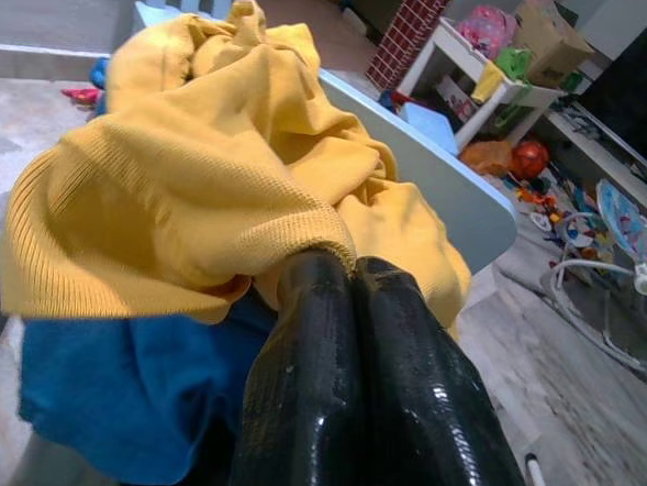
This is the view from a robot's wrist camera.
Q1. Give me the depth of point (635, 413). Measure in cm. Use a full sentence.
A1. The estimated depth of point (635, 413) from the camera is 135.9 centimetres.

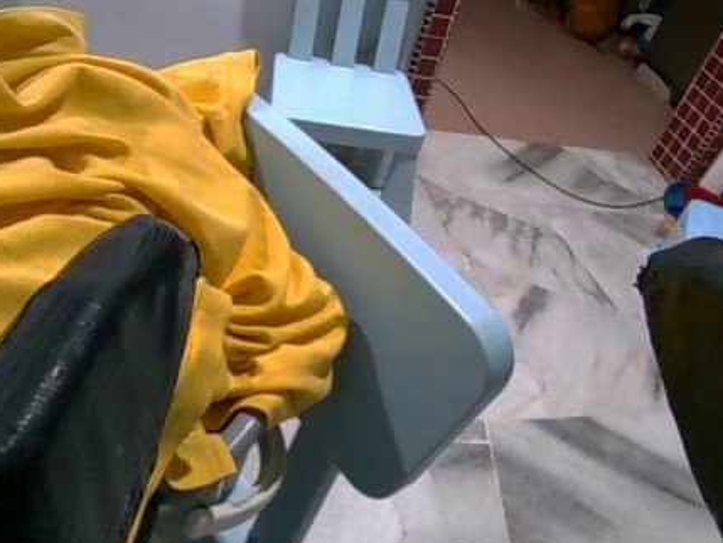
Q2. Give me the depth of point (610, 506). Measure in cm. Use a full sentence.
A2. The estimated depth of point (610, 506) from the camera is 110.1 centimetres.

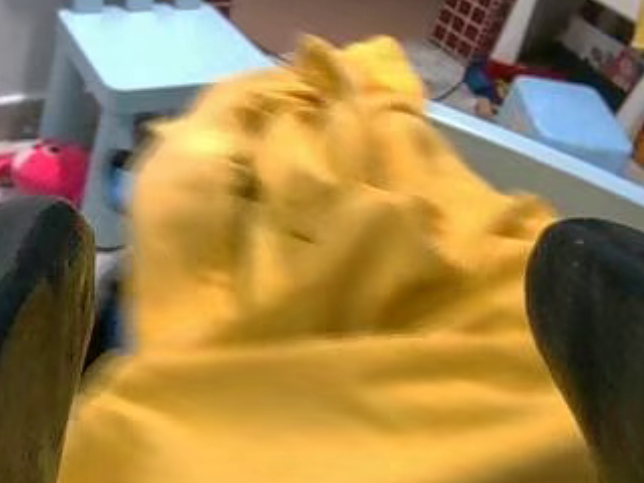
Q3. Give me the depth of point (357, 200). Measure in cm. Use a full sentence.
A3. The estimated depth of point (357, 200) from the camera is 30.4 centimetres.

